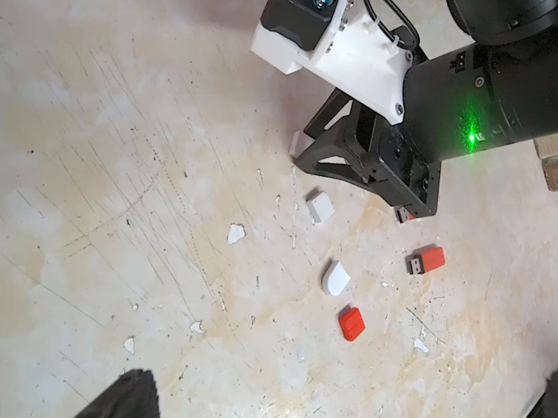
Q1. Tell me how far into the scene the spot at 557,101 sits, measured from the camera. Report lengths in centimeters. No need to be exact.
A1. 18 centimeters.

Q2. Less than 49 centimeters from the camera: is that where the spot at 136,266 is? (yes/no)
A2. Yes.

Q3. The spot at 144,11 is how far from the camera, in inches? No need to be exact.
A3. 10 inches.

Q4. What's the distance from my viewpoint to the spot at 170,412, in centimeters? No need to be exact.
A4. 25 centimeters.

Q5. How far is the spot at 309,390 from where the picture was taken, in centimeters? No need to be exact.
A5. 30 centimeters.

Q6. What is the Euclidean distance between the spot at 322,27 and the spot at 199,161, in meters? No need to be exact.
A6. 0.11 meters.

